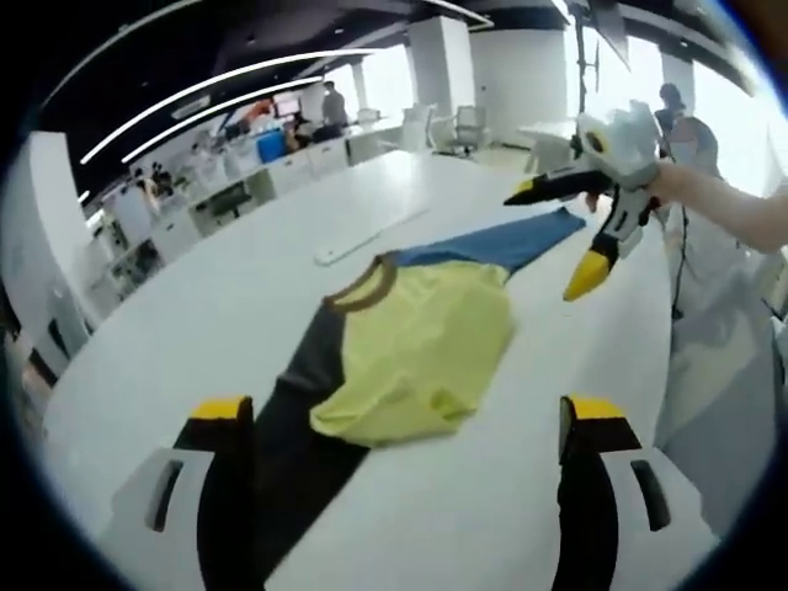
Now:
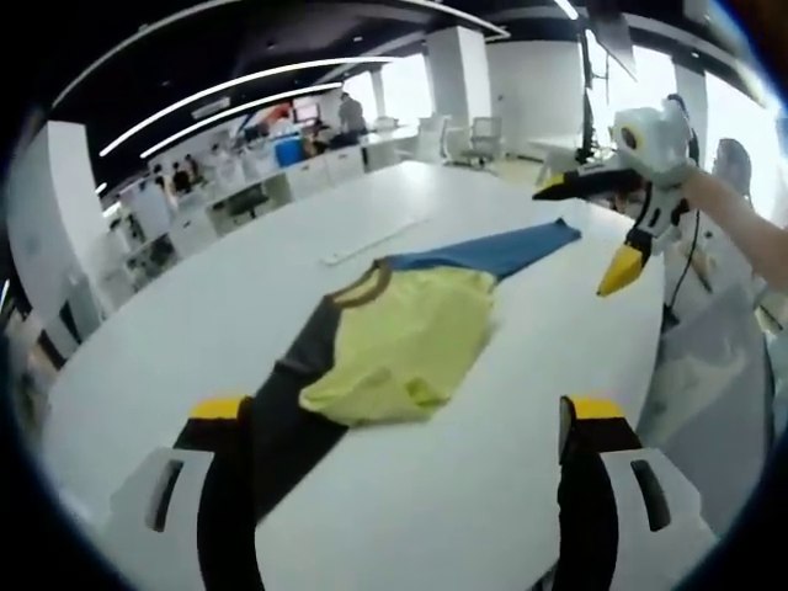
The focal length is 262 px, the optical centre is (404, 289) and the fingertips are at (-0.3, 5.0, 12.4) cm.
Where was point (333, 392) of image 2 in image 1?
[348, 411]
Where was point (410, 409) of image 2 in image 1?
[435, 424]
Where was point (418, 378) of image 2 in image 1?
[441, 389]
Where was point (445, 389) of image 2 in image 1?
[470, 399]
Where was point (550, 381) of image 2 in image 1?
[576, 382]
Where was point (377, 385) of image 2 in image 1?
[397, 401]
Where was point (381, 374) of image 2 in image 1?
[400, 388]
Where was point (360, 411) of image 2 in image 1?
[381, 431]
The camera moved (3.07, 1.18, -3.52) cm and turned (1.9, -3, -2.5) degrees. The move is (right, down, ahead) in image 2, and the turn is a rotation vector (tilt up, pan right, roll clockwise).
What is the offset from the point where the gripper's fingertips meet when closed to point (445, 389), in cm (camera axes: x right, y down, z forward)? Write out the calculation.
In image 1: (470, 399)
Lens distortion: too large to triangulate
Depth by eye ≈ 27.7 cm
Right of the camera ≈ 4.6 cm
Down from the camera ≈ 11.3 cm
Offset = (right, down, depth) - fingertips = (4.6, 11.3, 27.7) - (-0.3, 5.0, 12.4) = (4.9, 6.3, 15.3) cm
Would the fingertips close on that exact spot? no
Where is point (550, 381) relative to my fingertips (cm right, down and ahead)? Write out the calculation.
In image 1: (576, 382)
Lens distortion: too large to triangulate
Depth by eye ≈ 25.9 cm
Right of the camera ≈ 17.2 cm
Down from the camera ≈ 10.8 cm
Offset = (right, down, depth) - fingertips = (17.2, 10.8, 25.9) - (-0.3, 5.0, 12.4) = (17.5, 5.8, 13.5) cm
Would the fingertips close on that exact spot? no
